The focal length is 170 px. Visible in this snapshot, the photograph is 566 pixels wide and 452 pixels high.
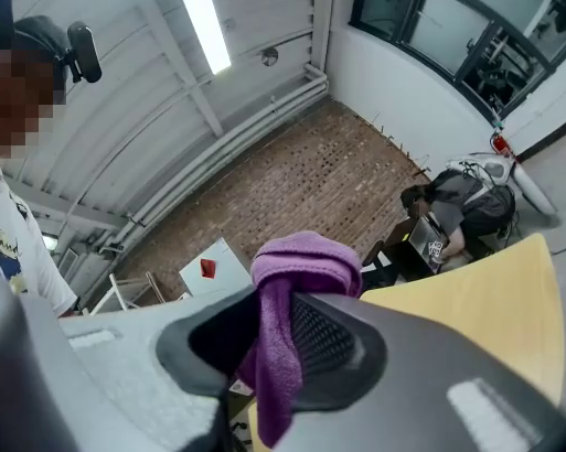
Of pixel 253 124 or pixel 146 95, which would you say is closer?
pixel 146 95

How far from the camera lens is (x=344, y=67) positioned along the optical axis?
5.385 feet

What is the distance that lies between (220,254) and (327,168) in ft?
5.261

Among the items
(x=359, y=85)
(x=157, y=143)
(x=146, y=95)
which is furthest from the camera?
(x=359, y=85)

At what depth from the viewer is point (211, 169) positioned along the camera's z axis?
1.909 m

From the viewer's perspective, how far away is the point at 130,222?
1556 millimetres

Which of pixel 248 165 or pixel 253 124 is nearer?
pixel 253 124

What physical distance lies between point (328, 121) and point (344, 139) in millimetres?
379

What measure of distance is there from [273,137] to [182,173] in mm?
1295

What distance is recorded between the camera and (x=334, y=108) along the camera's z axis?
2.153 meters

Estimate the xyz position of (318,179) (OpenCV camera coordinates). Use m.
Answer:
(0.441, -0.573, 1.986)

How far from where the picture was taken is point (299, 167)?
6.643 ft

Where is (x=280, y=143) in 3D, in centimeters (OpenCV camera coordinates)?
(-2.1, -111.3, 209.5)

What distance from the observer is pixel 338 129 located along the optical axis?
2085 millimetres

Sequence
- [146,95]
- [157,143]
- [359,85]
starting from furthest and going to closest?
1. [359,85]
2. [157,143]
3. [146,95]

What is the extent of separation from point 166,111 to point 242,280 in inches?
70.28

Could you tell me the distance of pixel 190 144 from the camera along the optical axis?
70.27 inches

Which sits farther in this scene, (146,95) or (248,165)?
(248,165)

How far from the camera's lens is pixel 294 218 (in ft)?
6.326

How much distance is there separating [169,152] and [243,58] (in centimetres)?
139.8

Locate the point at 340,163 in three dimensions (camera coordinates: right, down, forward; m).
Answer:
(0.748, -0.790, 2.004)

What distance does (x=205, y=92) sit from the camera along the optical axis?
1.342 meters

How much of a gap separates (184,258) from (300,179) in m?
1.768
